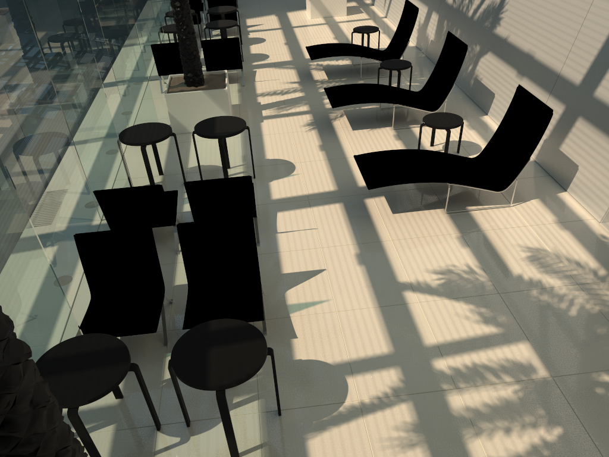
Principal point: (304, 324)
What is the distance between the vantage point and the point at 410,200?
664 cm

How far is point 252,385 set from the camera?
443cm

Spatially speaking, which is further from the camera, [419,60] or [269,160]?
[419,60]

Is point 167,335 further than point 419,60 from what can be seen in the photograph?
No

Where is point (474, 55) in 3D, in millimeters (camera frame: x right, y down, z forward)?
(2994, -4732, 9112)

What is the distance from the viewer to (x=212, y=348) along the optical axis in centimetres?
369

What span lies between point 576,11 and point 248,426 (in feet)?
21.9

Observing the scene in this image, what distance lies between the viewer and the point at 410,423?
4065mm

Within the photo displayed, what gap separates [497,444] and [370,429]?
37.4 inches

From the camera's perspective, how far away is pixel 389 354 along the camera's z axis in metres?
4.63

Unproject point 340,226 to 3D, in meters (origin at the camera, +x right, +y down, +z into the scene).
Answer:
(0.43, -1.19, 6.26)

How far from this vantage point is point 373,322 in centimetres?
496

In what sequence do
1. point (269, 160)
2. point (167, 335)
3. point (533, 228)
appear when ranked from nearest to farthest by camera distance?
point (167, 335) → point (533, 228) → point (269, 160)

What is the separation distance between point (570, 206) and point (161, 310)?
501cm

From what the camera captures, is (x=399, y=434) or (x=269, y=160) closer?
(x=399, y=434)

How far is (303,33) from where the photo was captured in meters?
13.1

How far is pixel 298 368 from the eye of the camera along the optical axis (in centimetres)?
455

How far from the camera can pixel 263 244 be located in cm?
605

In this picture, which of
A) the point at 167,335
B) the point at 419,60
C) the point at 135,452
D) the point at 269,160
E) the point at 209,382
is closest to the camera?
the point at 209,382

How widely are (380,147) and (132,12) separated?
4129 millimetres

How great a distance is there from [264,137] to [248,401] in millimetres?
5445

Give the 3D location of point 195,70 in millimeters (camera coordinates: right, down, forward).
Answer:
(-1755, -4091, 8339)

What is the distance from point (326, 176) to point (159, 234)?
2470mm
